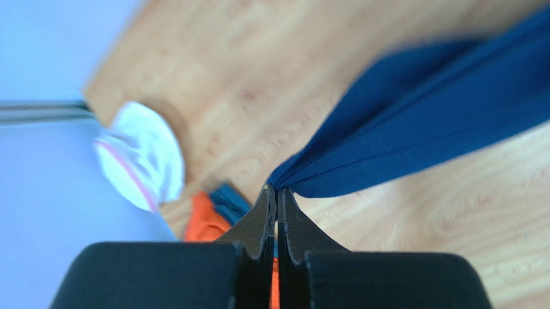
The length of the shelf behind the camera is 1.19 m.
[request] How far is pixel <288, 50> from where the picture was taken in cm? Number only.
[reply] 38.4
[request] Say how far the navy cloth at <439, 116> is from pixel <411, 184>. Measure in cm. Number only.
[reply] 9.9
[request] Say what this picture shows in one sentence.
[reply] A black gripper pinches a blue cloth over a wooden surface, with orange, dark teal and white items lying to the left.
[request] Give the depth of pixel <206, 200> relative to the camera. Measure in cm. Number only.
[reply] 42.5
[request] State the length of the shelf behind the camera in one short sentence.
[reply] The shelf behind the camera is 1.19 m long.
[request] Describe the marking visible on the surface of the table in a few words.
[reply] Light brown wood grain
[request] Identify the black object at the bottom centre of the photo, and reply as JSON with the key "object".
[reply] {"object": "gripper"}
